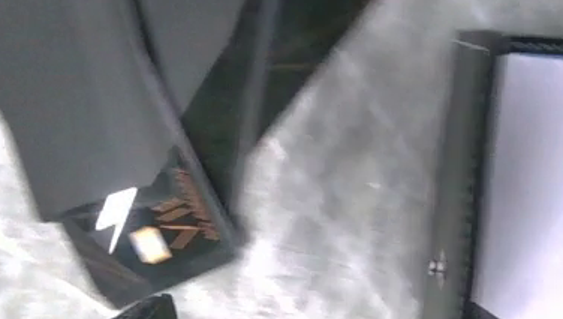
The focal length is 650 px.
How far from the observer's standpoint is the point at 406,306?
0.687 ft

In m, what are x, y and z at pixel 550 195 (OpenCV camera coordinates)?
(0.072, 0.009, 0.168)

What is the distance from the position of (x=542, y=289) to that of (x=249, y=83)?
0.11 meters

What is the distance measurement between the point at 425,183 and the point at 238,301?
0.252 feet

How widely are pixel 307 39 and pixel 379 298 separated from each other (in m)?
0.09

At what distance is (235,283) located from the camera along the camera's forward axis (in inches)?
8.76

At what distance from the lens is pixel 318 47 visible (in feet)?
0.66

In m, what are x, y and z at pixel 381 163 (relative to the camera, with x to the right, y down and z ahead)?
(0.032, 0.002, 0.203)

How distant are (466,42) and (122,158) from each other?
0.367 feet

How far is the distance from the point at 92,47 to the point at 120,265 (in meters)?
0.07

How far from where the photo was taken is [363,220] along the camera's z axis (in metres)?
0.21

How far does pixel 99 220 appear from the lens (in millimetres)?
220

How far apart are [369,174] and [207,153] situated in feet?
0.17

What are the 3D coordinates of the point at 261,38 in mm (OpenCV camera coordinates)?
(-5, -36, 203)

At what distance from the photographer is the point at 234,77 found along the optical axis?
207mm

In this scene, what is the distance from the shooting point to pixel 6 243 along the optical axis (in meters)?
0.24

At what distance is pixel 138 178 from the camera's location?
21.3cm

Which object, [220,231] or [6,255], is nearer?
[220,231]

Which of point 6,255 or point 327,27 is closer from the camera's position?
point 327,27

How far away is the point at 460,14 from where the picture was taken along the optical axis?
0.623ft

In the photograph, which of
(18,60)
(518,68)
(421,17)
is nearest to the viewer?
(518,68)

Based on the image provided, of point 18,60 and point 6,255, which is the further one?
point 6,255

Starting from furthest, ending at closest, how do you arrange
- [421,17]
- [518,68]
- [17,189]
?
[17,189] → [421,17] → [518,68]
